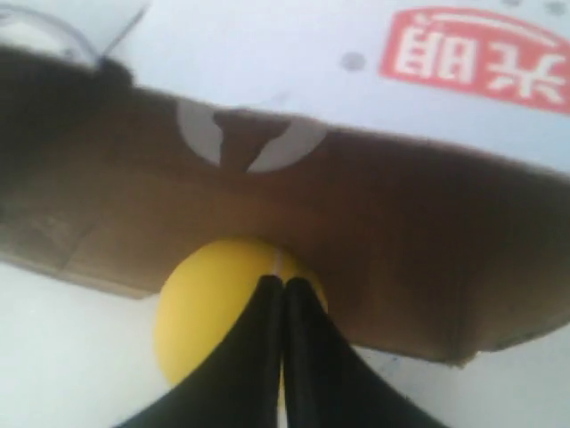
depth of pixel 144,253
Reply in plain English. Answer: The depth of pixel 144,253 is 18.1 cm.
depth of pixel 410,126
Reply in plain English. Answer: The depth of pixel 410,126 is 6.7 cm.
depth of pixel 161,123
Reply in plain English. Answer: The depth of pixel 161,123 is 21.2 cm.
depth of pixel 258,199
Reply in plain English. Answer: The depth of pixel 258,199 is 19.1 cm.
depth of pixel 236,178
Reply in plain English. Answer: The depth of pixel 236,178 is 19.6 cm.
